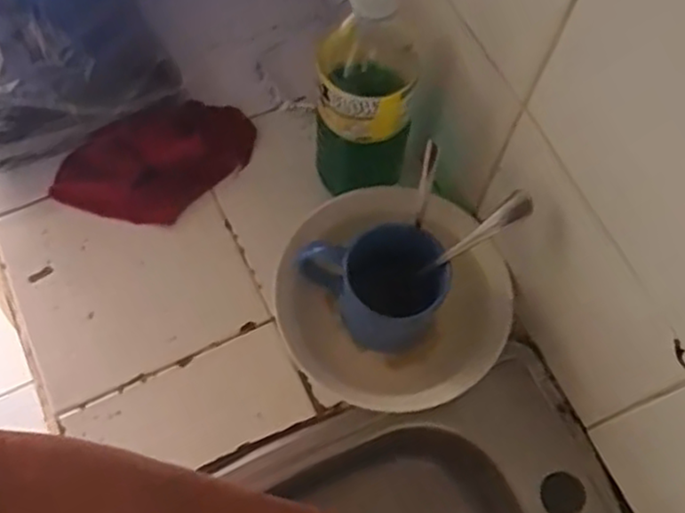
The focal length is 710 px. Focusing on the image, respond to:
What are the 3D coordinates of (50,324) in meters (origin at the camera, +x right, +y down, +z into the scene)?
(-0.254, 0.059, 0.615)

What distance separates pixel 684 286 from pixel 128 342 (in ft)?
1.484

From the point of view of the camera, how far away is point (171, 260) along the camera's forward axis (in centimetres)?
64.5

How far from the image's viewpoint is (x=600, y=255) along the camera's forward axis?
1.887ft

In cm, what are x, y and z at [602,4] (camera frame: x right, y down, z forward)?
(19.2, -18.5, 53.1)

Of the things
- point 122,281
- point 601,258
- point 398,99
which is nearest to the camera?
point 398,99

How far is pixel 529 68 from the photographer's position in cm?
46.7

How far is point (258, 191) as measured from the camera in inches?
26.60

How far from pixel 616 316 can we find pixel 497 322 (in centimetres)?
9.1

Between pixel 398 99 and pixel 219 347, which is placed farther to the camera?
pixel 219 347

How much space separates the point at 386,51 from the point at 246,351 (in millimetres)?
274

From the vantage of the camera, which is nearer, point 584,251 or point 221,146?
point 584,251

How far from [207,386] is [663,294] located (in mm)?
372

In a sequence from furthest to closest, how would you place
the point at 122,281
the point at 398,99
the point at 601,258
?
the point at 122,281, the point at 601,258, the point at 398,99

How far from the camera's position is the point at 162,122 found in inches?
25.70

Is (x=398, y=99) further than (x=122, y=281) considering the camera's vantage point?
No

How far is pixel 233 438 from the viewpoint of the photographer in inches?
22.97

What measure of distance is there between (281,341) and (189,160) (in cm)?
18.7

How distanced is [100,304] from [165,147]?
0.152 m

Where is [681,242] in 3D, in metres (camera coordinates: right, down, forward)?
(0.256, -0.010, 0.545)

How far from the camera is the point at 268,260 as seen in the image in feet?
2.116

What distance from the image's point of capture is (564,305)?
587 mm

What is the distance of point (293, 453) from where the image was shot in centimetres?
59.1
